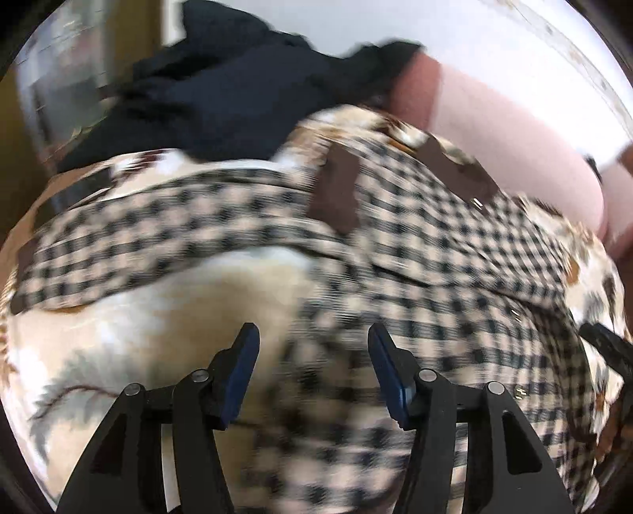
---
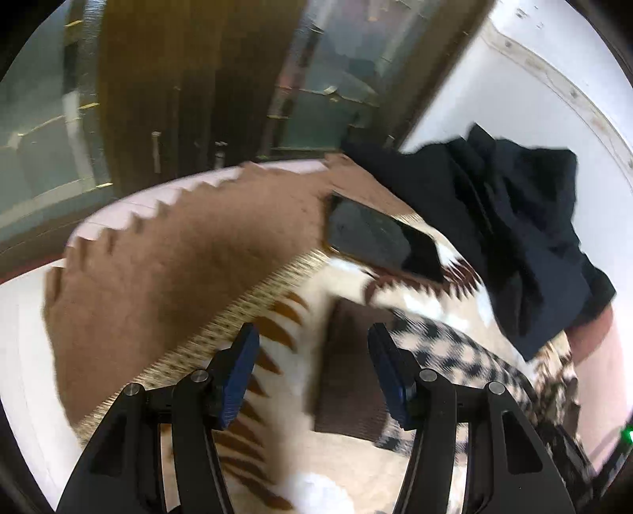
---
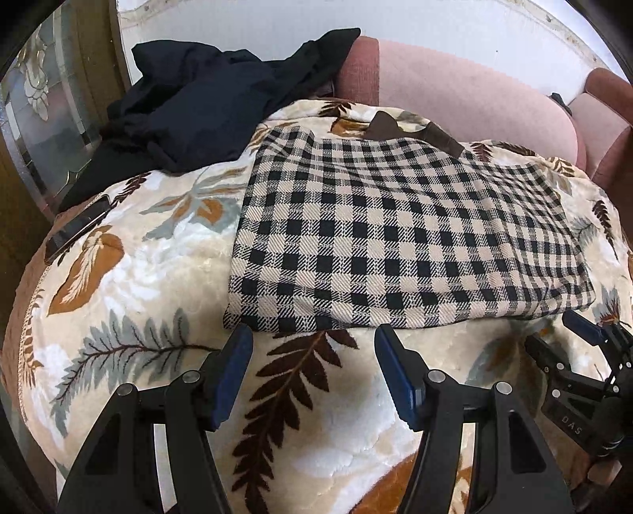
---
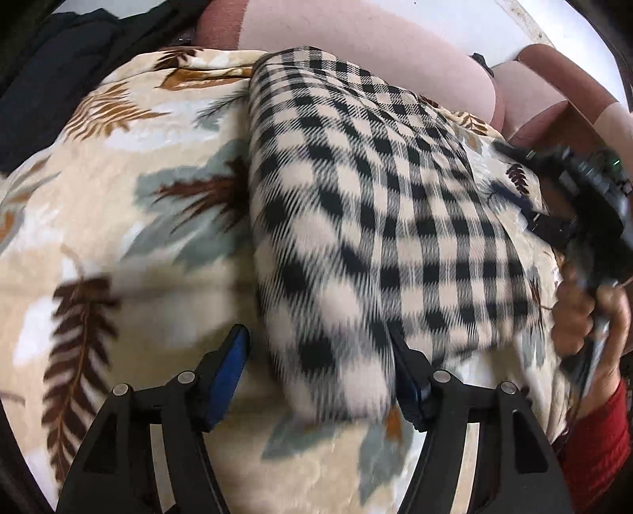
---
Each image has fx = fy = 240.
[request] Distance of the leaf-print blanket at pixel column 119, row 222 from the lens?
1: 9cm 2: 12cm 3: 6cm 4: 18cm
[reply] 2
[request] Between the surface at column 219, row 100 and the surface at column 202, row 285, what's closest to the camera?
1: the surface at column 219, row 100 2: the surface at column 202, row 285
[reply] 2
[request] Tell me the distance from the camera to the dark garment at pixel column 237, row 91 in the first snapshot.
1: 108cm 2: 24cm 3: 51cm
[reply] 2
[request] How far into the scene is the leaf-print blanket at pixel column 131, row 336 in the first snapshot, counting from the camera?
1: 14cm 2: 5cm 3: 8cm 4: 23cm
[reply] 1
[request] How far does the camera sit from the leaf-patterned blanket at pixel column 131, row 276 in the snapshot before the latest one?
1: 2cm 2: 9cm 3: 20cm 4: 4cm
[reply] 3
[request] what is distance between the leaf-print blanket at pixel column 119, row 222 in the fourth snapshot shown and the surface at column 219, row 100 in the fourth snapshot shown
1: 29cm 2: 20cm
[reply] 2
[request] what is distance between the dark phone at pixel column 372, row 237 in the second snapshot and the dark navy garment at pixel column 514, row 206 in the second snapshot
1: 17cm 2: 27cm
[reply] 2
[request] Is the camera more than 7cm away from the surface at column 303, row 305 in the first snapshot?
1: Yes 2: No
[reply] 1
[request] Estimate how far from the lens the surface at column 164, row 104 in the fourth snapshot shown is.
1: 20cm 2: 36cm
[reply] 1
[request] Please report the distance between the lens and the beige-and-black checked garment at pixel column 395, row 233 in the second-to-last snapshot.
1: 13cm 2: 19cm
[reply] 2
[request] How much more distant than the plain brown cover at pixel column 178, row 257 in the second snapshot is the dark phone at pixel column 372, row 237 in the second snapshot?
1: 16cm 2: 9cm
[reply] 2
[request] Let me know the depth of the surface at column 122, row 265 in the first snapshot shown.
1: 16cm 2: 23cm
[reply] 1
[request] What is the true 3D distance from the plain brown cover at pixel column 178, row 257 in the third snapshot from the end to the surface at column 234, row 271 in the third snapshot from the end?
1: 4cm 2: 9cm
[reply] 1
